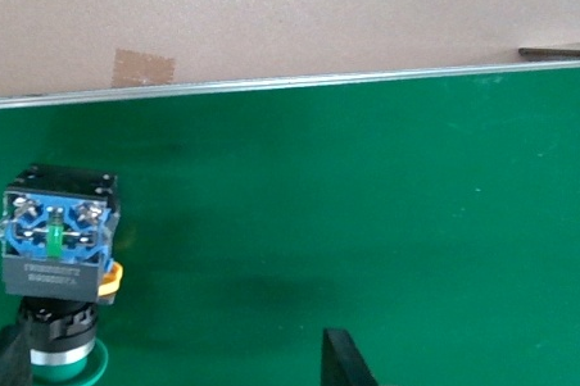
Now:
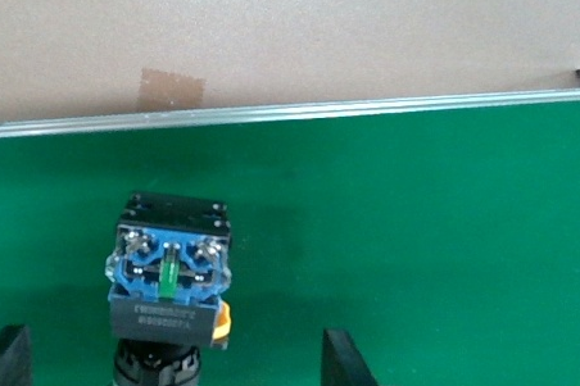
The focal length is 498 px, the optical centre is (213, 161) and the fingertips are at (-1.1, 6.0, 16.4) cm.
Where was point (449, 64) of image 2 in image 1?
[402, 44]
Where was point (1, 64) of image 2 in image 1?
out of view
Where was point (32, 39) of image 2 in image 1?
[11, 21]
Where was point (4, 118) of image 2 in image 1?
out of view
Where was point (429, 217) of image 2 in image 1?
[377, 182]
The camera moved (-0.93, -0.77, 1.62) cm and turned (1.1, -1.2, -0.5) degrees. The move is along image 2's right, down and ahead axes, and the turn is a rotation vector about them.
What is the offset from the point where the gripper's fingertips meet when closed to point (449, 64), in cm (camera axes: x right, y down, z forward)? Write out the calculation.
In image 1: (402, 44)
Lens distortion: small
With the camera's turn undone = (402, 44) rotated by (-1.1, 1.2, 0.5) degrees = (414, 55)
Disparity in x = 414 − 449 = -35 px
Pixels from centre = 414 − 213 = 201 px
Depth = (focal length × move right − pixels from centre × move ahead) ÷ disparity = (498 × (-0.93) − 201 × 1.62) ÷ (-35) = (-463.14 − 325.62) ÷ (-35) = -788.76 ÷ (-35) = 22.5 cm
Right of the camera = (x − centre x) × depth ÷ focal length = (449 − 213) × 22.5 ÷ 498 = 10.7 cm
Down from the camera = (y − centre y) × depth ÷ focal length = (64 − 161) × 22.5 ÷ 498 = -4.4 cm
From the fingertips = (right, down, depth) − fingertips = (10.7, -4.4, 22.5) − (-1.1, 6.0, 16.4) = (11.8, -10.4, 6.1) cm
Is that point where the fingertips would close? no
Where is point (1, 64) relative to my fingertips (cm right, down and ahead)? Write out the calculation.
In image 1: out of view, so can't triangulate
Estimated depth ≈ 22.8 cm
Right of the camera = (x − centre x) × depth ÷ focal length = (1 − 213) × 22.8 ÷ 498 = -9.7 cm
Down from the camera = (y − centre y) × depth ÷ focal length = (64 − 161) × 22.8 ÷ 498 = -4.4 cm
From the fingertips = (right, down, depth) − fingertips = (-9.7, -4.4, 22.8) − (-1.1, 6.0, 16.4) = (-8.6, -10.4, 6.4) cm
Is that point where the fingertips would close? no
